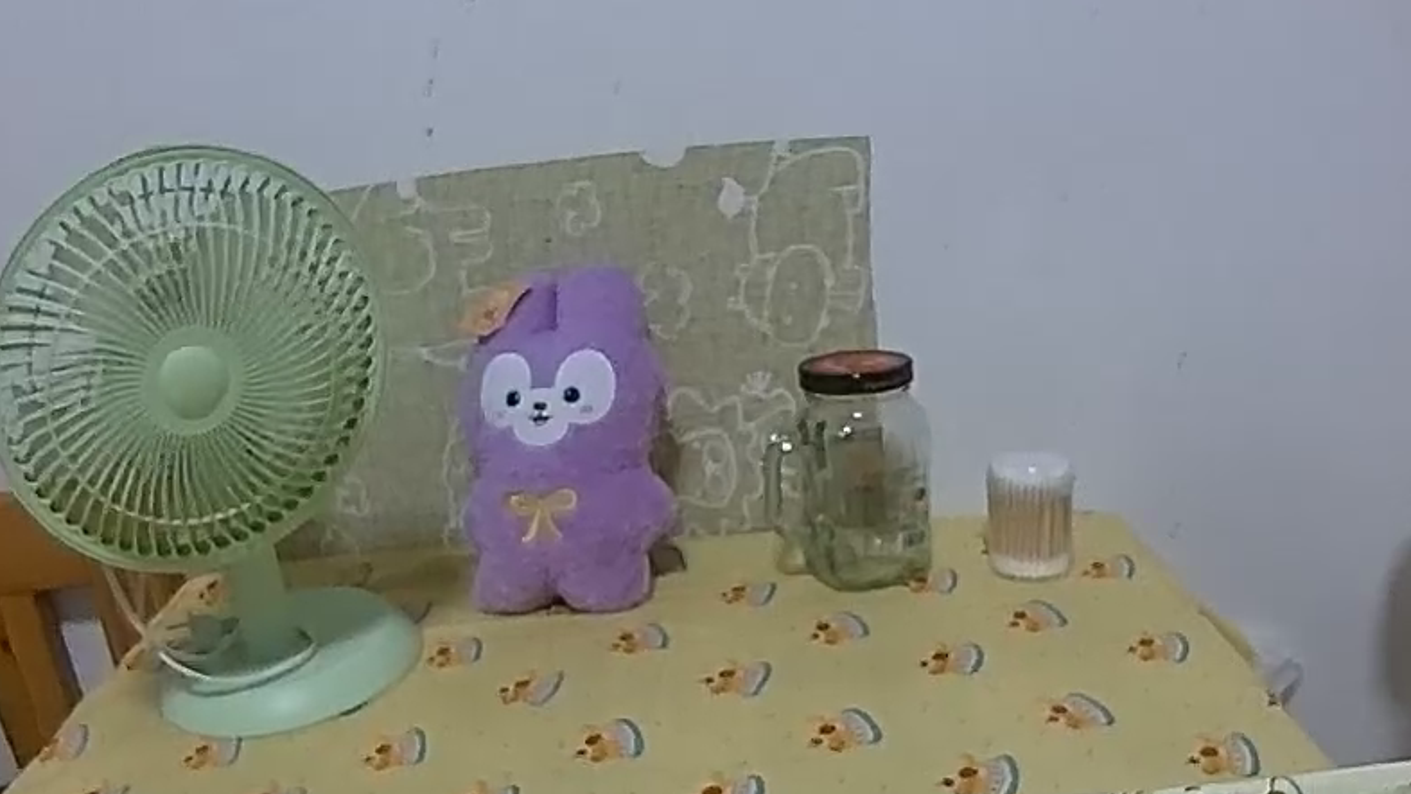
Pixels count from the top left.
[request] If a detector's box for the purple plush bunny toy at (568, 509) landed squarely on the green desk fan at (178, 331), is the box displaced to the right or left of where it belongs?
[reply] Left
[request] If this photo were mirrored left-to-right, would the purple plush bunny toy at (568, 509) then appear to the right of the green desk fan at (178, 331)?
[reply] No
[request] With y pointing up, when moving the mouse from the green desk fan at (178, 331) to the purple plush bunny toy at (568, 509), is the vertical offset negative or positive?
[reply] Negative
